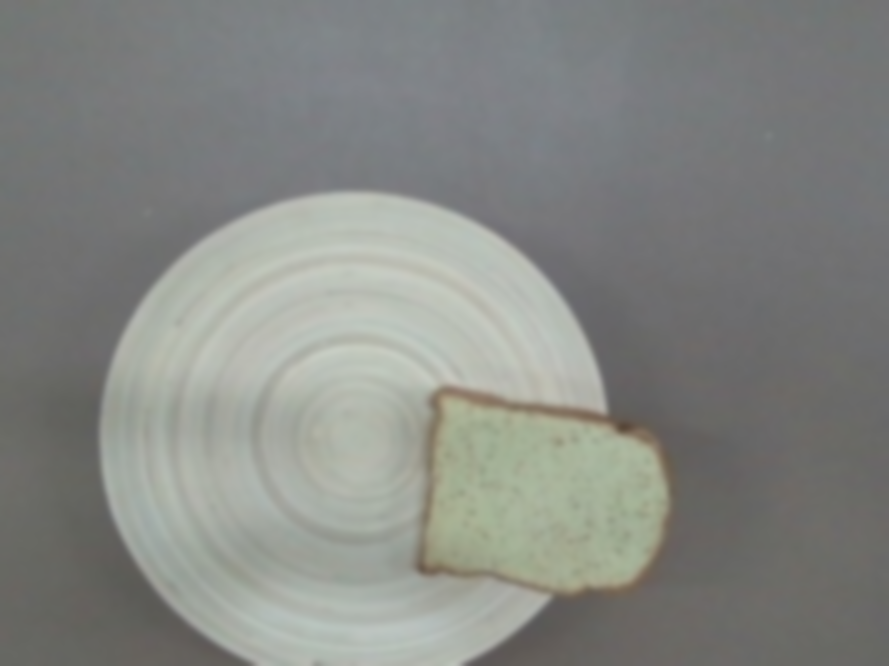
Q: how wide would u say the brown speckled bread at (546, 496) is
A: 138 mm.
